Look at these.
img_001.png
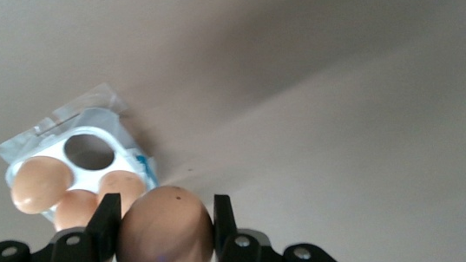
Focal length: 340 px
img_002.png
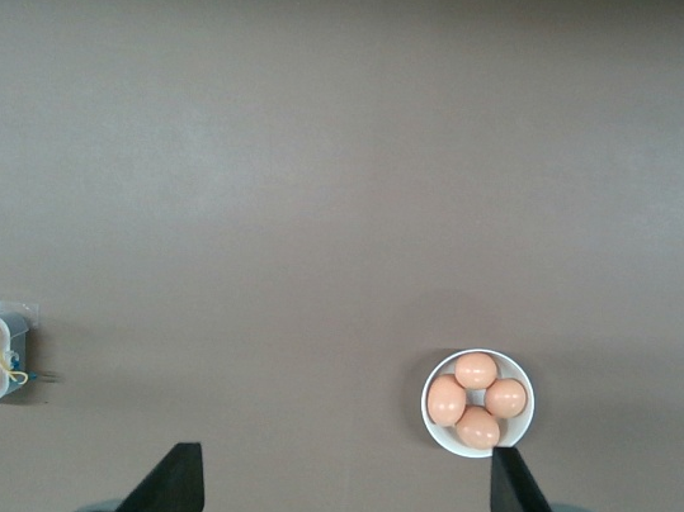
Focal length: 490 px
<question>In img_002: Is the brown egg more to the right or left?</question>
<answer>right</answer>
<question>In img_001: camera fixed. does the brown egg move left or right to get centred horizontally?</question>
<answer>right</answer>
